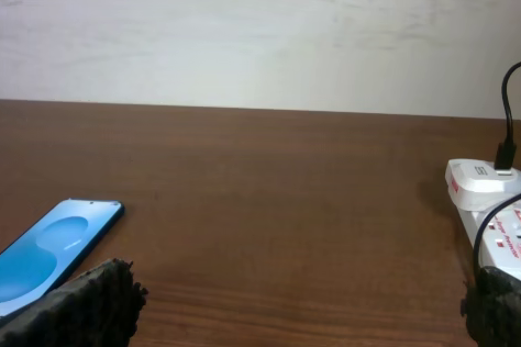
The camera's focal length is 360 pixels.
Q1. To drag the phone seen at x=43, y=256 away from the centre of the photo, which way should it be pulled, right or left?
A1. Left

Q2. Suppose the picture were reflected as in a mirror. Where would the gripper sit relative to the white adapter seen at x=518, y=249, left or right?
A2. Right

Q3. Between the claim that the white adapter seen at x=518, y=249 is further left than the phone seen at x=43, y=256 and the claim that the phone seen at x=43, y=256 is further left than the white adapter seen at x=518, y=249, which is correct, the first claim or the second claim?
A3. The second claim

